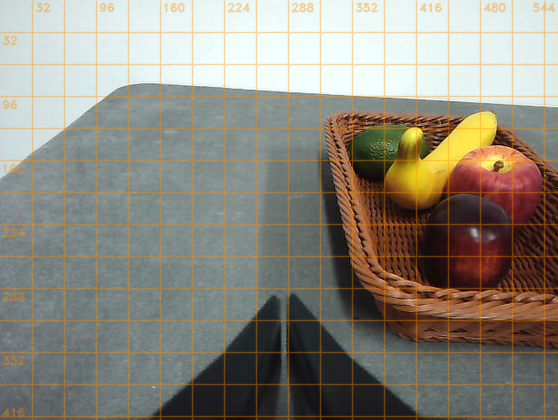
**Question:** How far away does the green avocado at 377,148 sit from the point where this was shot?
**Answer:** Approximately 40 centimetres

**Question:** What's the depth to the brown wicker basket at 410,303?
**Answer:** Approximately 21 centimetres

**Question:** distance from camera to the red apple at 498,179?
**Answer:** Approximately 31 centimetres

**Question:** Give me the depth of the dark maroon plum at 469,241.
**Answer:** Approximately 26 centimetres

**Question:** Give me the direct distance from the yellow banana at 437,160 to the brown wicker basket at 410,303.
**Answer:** Approximately 19 centimetres

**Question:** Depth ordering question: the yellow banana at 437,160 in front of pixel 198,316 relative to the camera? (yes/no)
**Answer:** No

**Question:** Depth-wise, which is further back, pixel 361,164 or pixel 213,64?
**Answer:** Pixel 213,64

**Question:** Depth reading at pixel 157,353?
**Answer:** Approximately 24 centimetres

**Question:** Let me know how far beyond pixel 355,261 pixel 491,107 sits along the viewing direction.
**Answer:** Approximately 46 centimetres

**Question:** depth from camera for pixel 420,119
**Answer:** Approximately 44 centimetres

